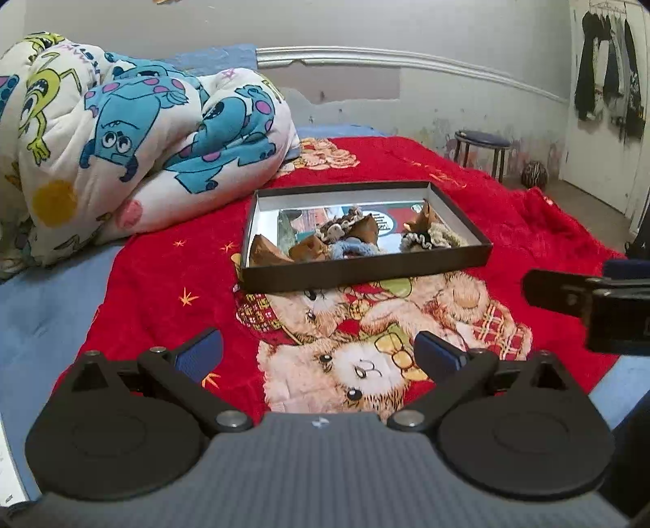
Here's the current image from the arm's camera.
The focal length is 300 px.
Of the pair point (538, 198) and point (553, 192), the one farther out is point (553, 192).
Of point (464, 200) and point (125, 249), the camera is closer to point (125, 249).
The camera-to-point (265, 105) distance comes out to 0.556 m.
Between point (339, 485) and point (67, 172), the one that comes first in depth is point (339, 485).
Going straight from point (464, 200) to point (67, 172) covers 0.693 m.
